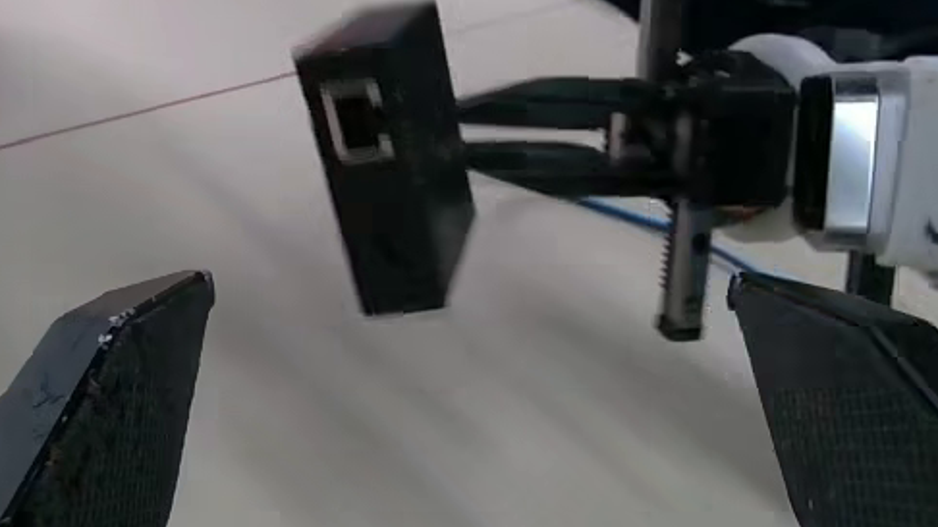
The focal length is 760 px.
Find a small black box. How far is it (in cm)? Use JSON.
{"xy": [375, 78], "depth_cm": 14.6}
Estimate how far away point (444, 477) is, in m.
0.227
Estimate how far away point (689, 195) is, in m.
0.202
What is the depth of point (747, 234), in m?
0.225
